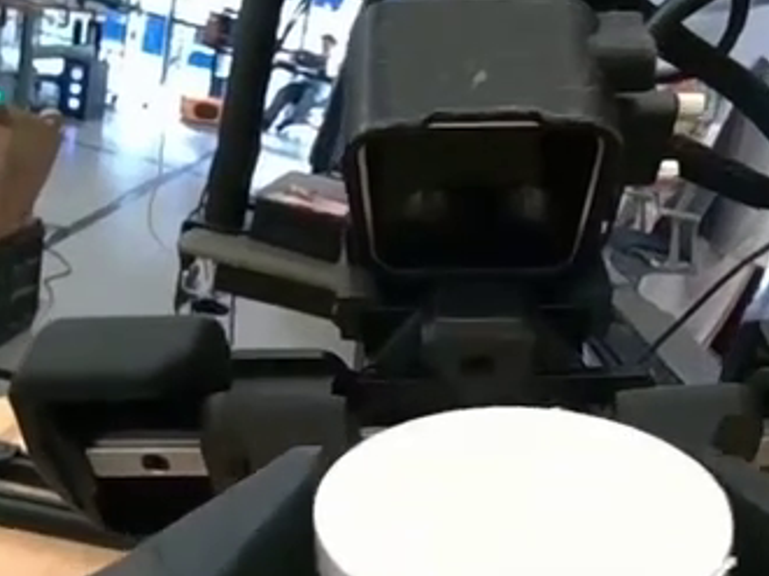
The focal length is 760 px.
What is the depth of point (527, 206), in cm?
14.9
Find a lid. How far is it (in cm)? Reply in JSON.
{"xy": [525, 528], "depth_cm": 7.3}
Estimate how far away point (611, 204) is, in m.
0.15
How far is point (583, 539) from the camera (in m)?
0.07
